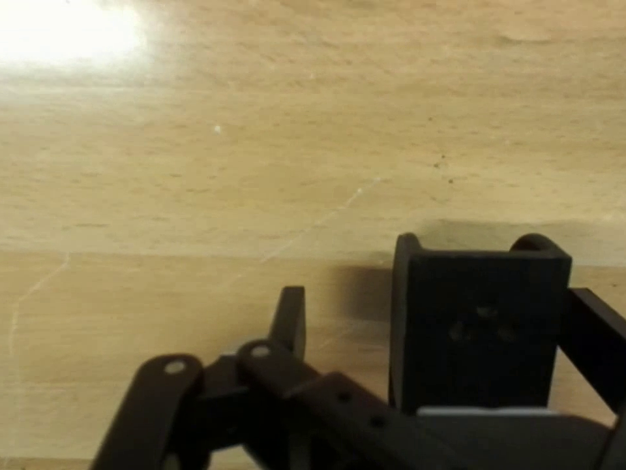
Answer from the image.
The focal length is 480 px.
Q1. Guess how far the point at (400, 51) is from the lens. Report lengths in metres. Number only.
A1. 0.151

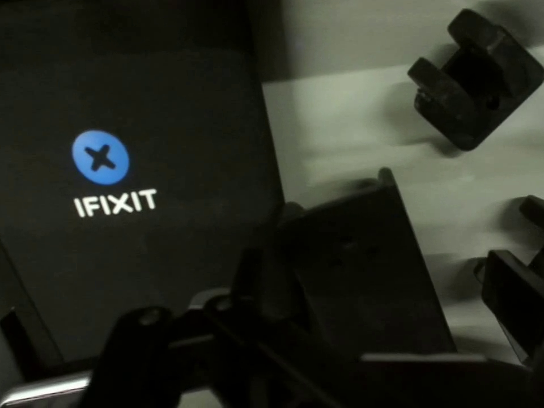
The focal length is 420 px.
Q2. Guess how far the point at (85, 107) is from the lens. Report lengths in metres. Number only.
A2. 0.154

